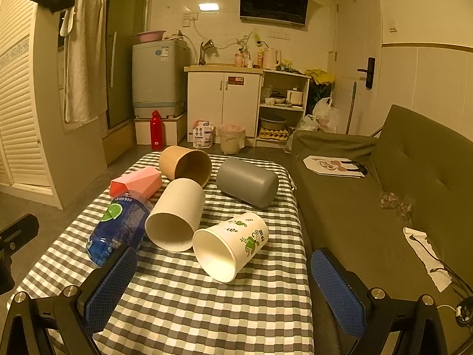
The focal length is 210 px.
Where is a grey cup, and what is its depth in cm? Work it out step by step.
Pixel: (247, 181)
Edges: (217, 171), (275, 193)
Size in the image = sqrt((275 - 217)^2 + (193 - 171)^2) = 62 px
Actual size: about 11.4 cm
Distance from the camera = focal length * actual size / size in the image = 210 * 11.4 / 62 = 38.6 cm
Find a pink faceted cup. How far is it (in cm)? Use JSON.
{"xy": [137, 181], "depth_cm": 34.2}
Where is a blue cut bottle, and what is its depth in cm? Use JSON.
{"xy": [120, 227], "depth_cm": 23.1}
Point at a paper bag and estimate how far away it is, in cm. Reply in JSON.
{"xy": [334, 165], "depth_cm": 105.1}
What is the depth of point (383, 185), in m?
0.89
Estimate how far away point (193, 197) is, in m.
0.30
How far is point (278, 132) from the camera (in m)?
2.10
